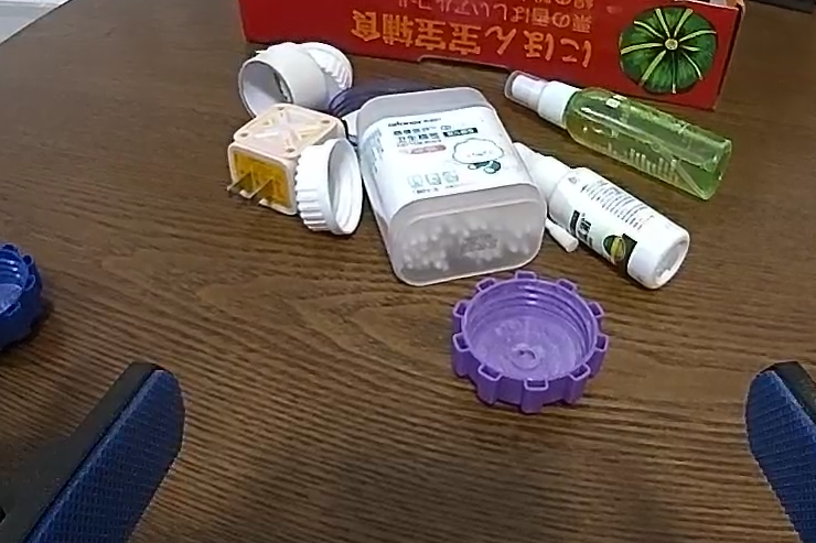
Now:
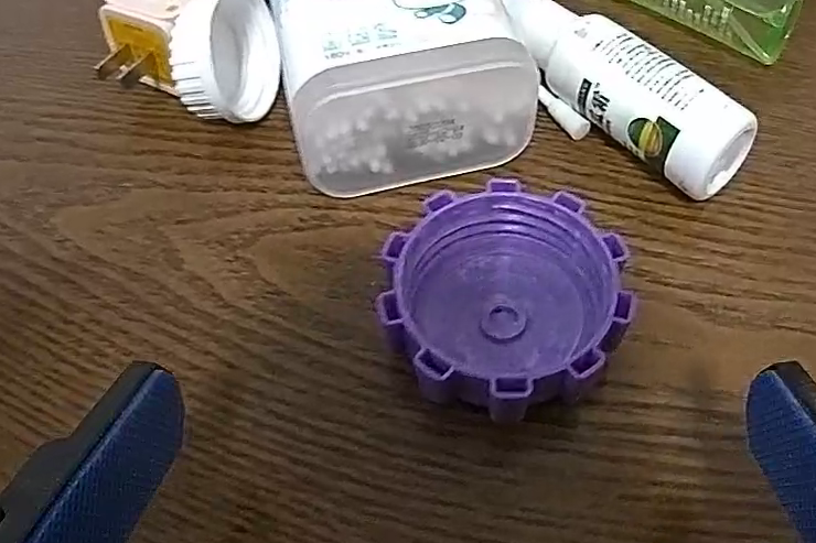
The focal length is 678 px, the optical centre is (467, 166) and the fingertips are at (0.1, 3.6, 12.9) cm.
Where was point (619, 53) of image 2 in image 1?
[598, 193]
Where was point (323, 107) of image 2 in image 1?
[409, 225]
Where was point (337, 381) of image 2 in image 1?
[420, 394]
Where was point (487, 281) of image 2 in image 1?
[514, 335]
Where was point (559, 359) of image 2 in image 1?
[563, 373]
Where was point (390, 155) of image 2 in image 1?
[448, 258]
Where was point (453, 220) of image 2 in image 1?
[495, 296]
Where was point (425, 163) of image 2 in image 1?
[469, 264]
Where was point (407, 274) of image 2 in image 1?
[468, 325]
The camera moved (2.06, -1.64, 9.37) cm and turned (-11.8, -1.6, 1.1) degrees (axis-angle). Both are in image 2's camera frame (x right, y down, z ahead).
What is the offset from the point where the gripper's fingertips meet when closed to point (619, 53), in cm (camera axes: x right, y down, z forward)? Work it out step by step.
Same point in image 1: (598, 193)
Lens distortion: small
With the camera's turn undone = (598, 193) rotated by (11.8, 1.6, -1.1) degrees = (619, 49)
Parallax in y = 49 - 53 = -4 px, too small to triangulate
Estimated depth ≈ 18.3 cm
Right of the camera = (x - centre x) · depth / focal length = (619 - 467) · 18.3 / 678 = 4.1 cm
Down from the camera = (y - centre y) · depth / focal length = (53 - 166) · 18.3 / 678 = -3.1 cm
Offset = (right, down, depth) - fingertips = (4.1, -3.1, 18.3) - (0.1, 3.6, 12.9) = (4.0, -6.7, 5.4) cm
Between the fingers? no
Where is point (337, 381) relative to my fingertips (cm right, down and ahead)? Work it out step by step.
Same point in image 1: (420, 394)
Lens distortion: small
With the camera's turn undone = (420, 394) rotated by (11.8, 1.6, -1.1) degrees = (444, 247)
Parallax in y = 247 - 381 = -134 px
Pixels from centre = 247 - 166 = 81 px
Depth = (focal length · move down - pixels from centre · move ahead) / parallax = (678 · (-1.64) - 81 · 9.37) / (-134) = (-1111.92 - 758.97) / (-134) = -1870.89 / (-134) = 14.0 cm
Right of the camera ≈ -2.8 cm
Down from the camera ≈ 4.7 cm
Offset = (right, down, depth) - fingertips = (-2.8, 4.7, 14.0) - (0.1, 3.6, 12.9) = (-2.9, 1.1, 1.1) cm
Between the fingers? maybe
